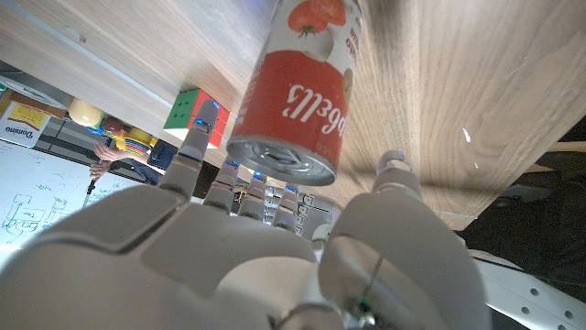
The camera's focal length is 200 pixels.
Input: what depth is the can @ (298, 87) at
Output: ~0.098 m
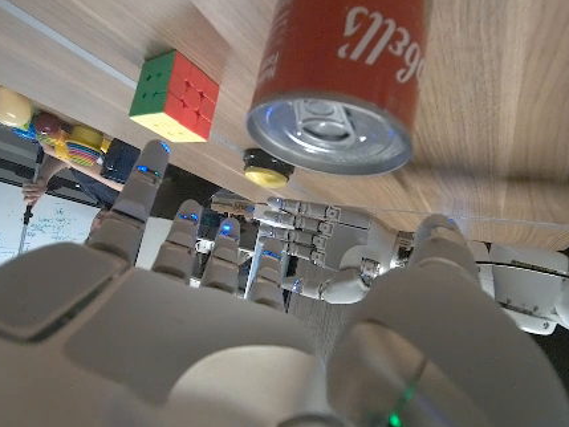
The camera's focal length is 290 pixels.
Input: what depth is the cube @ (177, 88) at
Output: ~0.259 m
